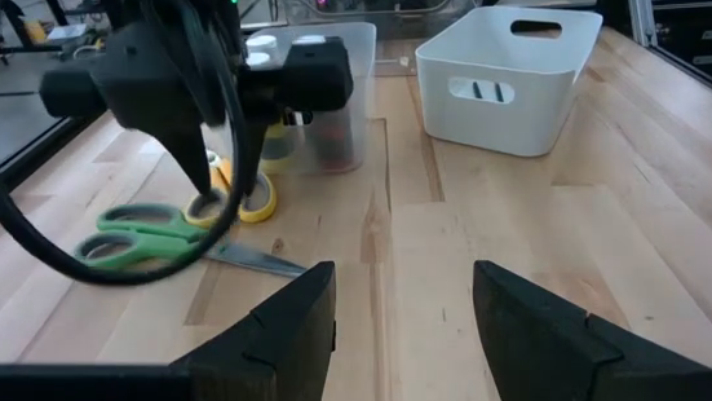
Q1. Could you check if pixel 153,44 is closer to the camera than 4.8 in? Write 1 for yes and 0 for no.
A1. 0

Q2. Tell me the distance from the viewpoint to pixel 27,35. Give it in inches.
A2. 144.1 in

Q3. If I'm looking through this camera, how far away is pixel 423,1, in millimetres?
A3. 666 mm

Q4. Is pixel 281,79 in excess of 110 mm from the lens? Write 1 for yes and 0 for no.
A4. 1

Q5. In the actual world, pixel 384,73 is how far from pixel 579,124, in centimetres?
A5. 26.1 cm

